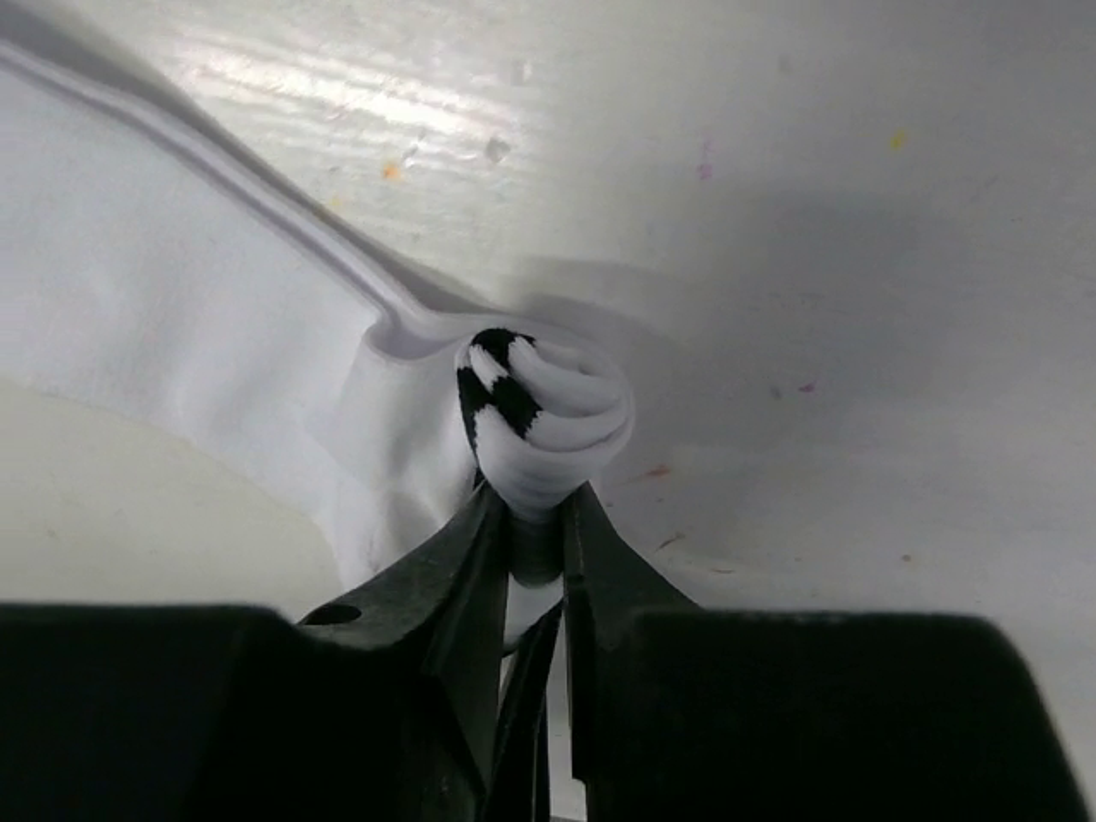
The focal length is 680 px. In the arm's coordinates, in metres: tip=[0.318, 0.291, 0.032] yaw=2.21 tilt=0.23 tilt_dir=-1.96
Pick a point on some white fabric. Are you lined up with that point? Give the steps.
White fabric: pixel (177, 298)
Going straight down, the gripper lands at: (537, 491)
Offset right in the picture ≈ -0.084 m
Offset up in the picture ≈ 0.033 m
Picture right, in the arm's axes = (cos(yaw), sin(yaw)) = (cos(2.21), sin(2.21)) = (-0.597, 0.803)
Picture up, in the arm's axes = (-sin(yaw), cos(yaw)) = (-0.803, -0.597)
Move = offset right * picture right + offset up * picture up = -0.084 * (-0.597, 0.803) + 0.033 * (-0.803, -0.597) = (0.024, -0.087) m
Goal = tip + move = (0.318, 0.291) + (0.024, -0.087) = (0.342, 0.204) m
Distance to move = sqrt(0.024^2 + (-0.087)^2) = 0.090 m
Lined up (within 0.02 m)? 0.090 >= 0.02, so no
